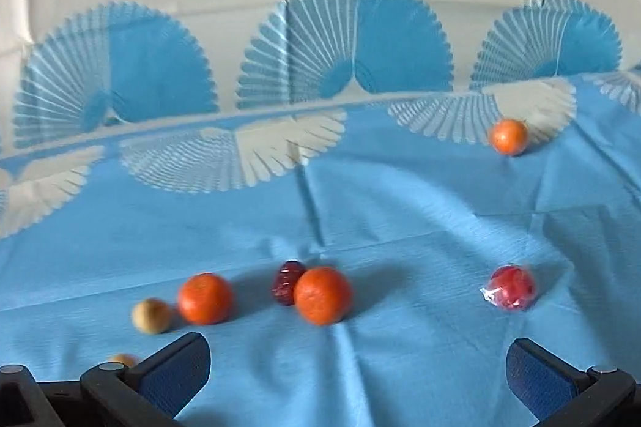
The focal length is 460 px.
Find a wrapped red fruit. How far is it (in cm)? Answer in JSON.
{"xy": [511, 288], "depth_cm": 27.9}
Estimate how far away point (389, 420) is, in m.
0.23
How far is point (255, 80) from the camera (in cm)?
50.5
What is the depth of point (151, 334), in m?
0.28
